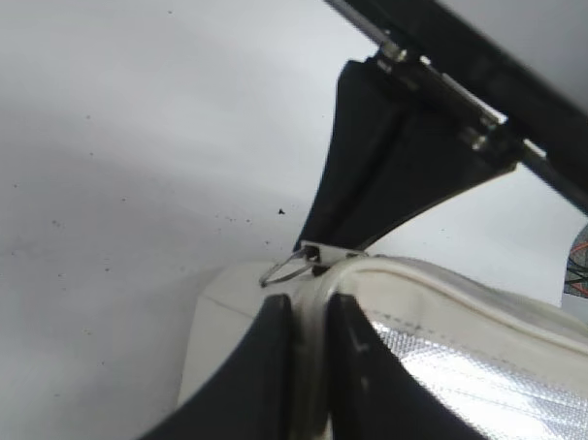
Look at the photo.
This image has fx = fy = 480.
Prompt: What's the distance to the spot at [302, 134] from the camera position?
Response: From the lens, the spot at [302, 134] is about 11.1 in away.

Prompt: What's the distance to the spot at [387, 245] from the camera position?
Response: From the lens, the spot at [387, 245] is about 11.4 in away.

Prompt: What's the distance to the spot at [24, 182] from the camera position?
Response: From the lens, the spot at [24, 182] is about 9.5 in away.

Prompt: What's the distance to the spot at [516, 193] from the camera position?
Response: From the lens, the spot at [516, 193] is about 12.5 in away.

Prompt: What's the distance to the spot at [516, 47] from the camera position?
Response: From the lens, the spot at [516, 47] is about 13.0 in away.

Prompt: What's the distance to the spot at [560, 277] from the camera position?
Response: From the lens, the spot at [560, 277] is about 12.6 in away.

